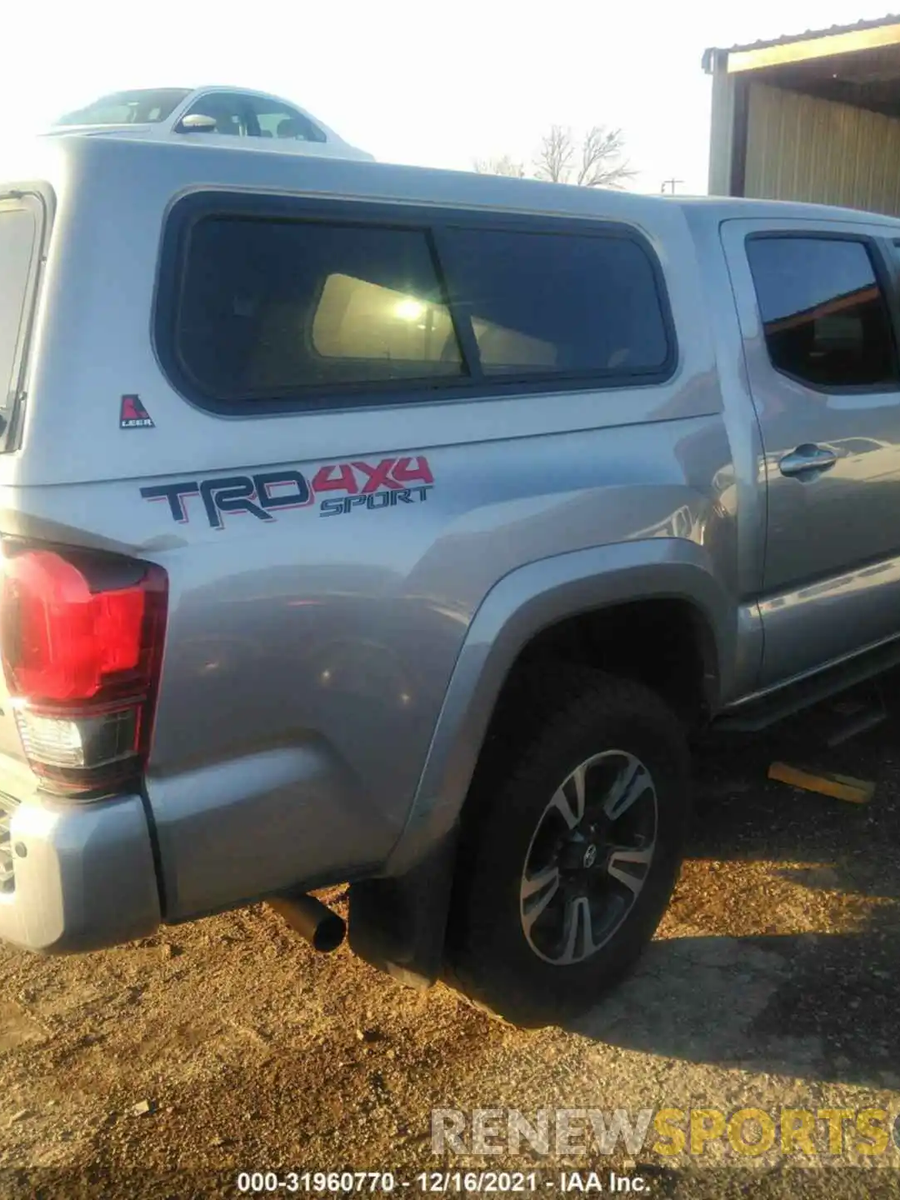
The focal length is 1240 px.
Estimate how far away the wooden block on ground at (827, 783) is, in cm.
423.8
